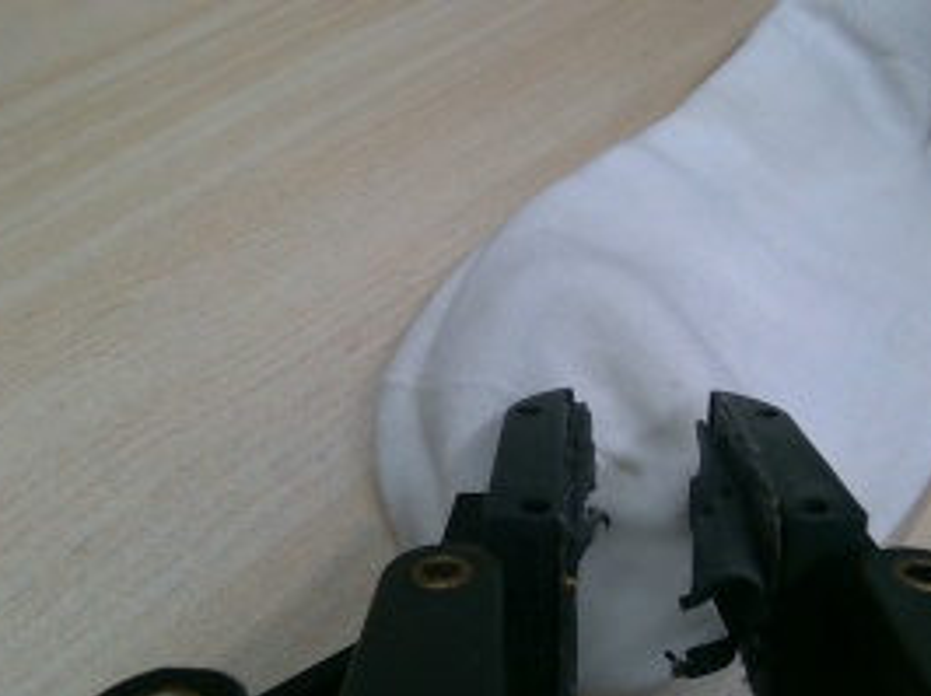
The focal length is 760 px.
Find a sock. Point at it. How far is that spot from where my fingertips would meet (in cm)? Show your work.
Where the fingertips would meet: pixel (642, 470), depth ≈ 11.4 cm
Sock: pixel (747, 264), depth ≈ 14.2 cm
Ahead = object depth − fingertip depth = 14.2 − 11.4 = 2.8 cm
Right of the fingertips ≈ 2.2 cm
Down from the fingertips ≈ -3.7 cm
Total distance = √(ahead² + right² + down²) = √(2.8² + 2.2² + (-3.7)²) = 5.1 cm
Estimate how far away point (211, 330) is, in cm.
11.8
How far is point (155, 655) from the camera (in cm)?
9.6
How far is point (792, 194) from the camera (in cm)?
16.0
